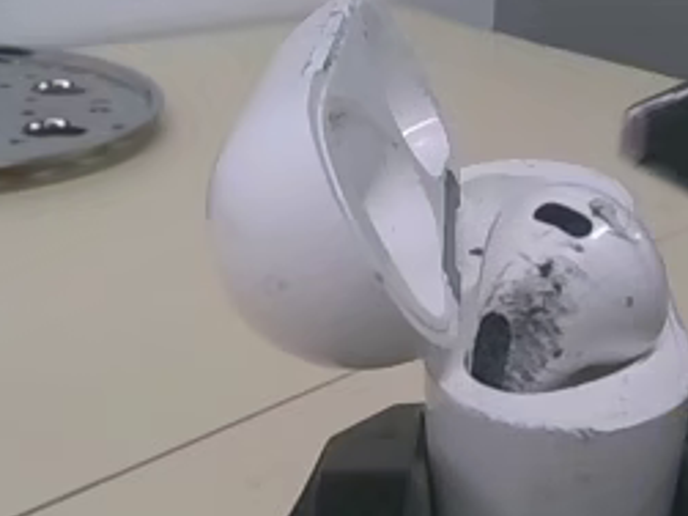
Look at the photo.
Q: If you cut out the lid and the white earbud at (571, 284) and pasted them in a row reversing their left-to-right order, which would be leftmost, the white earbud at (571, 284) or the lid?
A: The white earbud
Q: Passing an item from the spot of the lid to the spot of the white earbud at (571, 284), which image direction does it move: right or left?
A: Right
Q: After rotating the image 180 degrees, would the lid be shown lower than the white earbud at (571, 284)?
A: Yes
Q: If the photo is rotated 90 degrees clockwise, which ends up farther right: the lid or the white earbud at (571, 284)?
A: The lid
